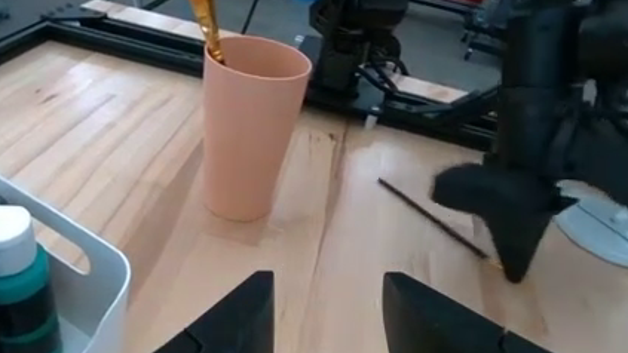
Q: Less than 560 millimeters from the camera: is that where pixel (76, 278) is?
A: Yes.
Q: Less than 300 millimeters from the camera: is that where pixel (103, 79) is?
A: No.
Q: Less than 100 millimeters from the camera: is that where pixel (472, 209) is?
A: No.
Q: Less than 660 millimeters from the camera: is that where pixel (269, 103) is?
A: Yes.
Q: Less than 890 millimeters from the camera: is that where pixel (48, 110) is?
A: Yes.
Q: Less than 580 millimeters from the camera: is that where pixel (254, 150) is?
A: Yes.
Q: Distance between pixel (328, 313) and pixel (48, 110) please
I need it in millimetres. A rough figure will do. Answer in a sentence.
A: My estimate is 350 millimeters.
